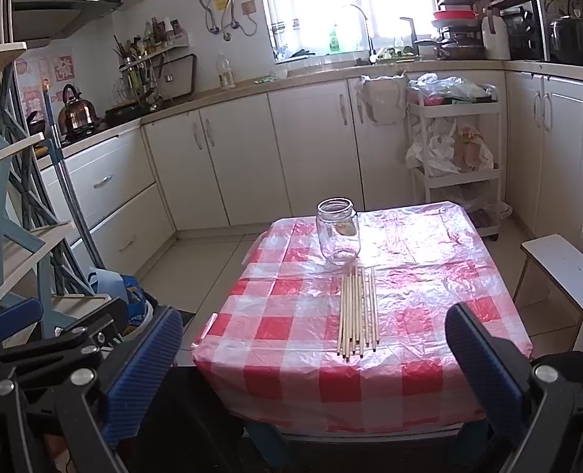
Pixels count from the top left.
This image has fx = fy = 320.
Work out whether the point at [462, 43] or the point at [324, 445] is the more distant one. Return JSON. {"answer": "point at [462, 43]"}
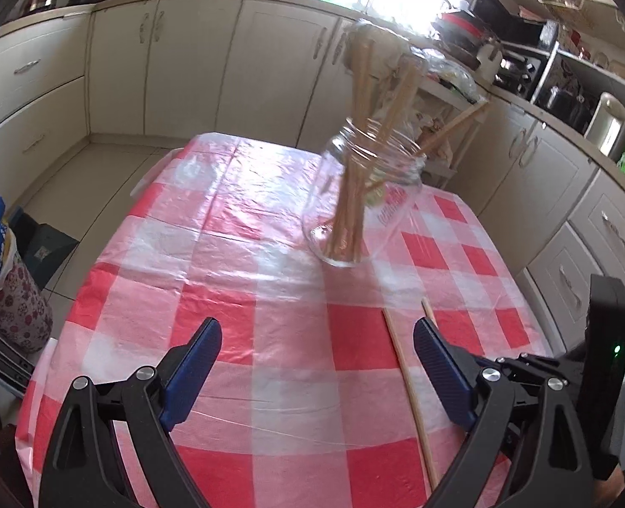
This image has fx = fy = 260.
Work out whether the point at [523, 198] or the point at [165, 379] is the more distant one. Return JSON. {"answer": "point at [523, 198]"}
